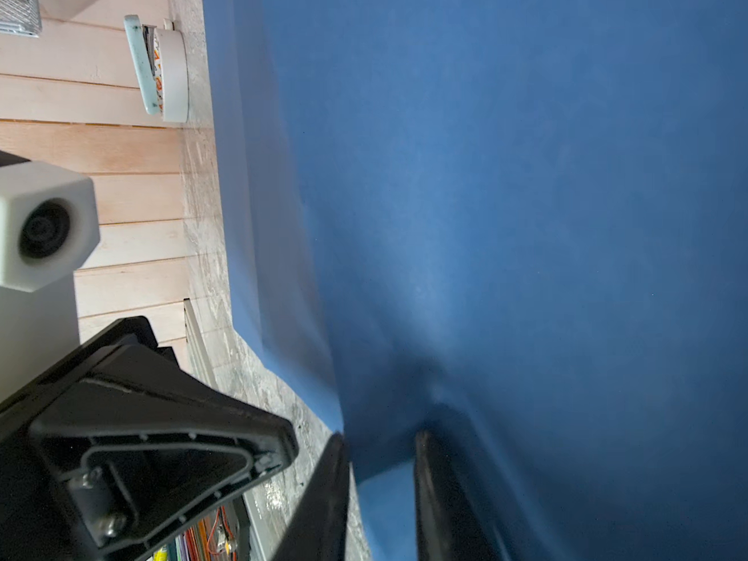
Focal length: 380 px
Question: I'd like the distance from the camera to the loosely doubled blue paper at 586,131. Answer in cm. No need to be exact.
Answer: 5 cm.

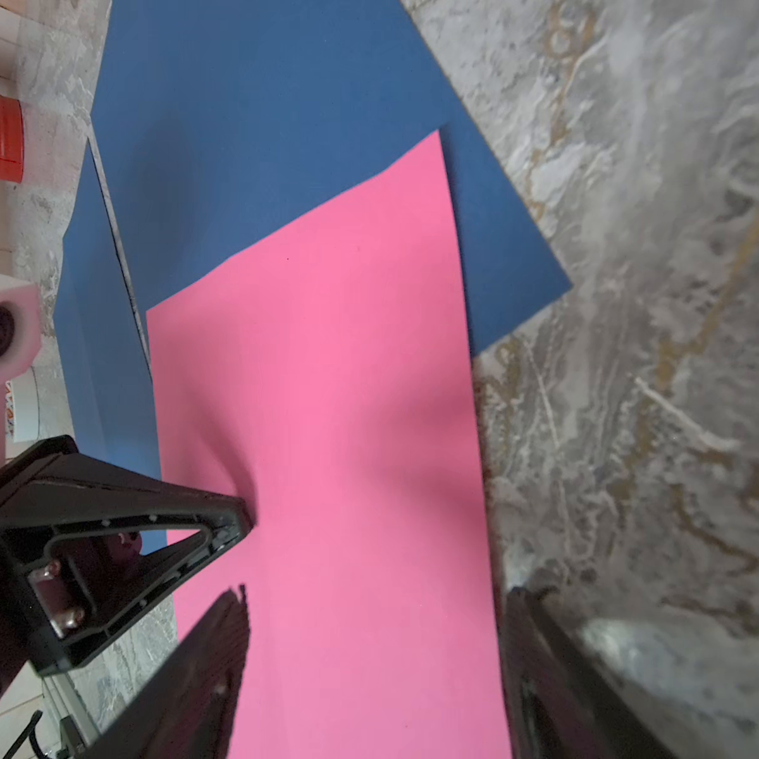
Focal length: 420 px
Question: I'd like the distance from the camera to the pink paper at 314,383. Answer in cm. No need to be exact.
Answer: 14 cm.

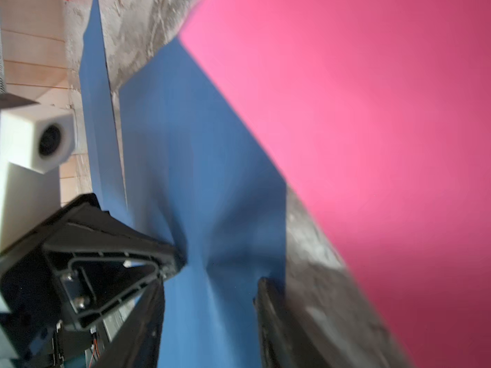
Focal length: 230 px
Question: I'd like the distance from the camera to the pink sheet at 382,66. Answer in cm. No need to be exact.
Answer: 6 cm.

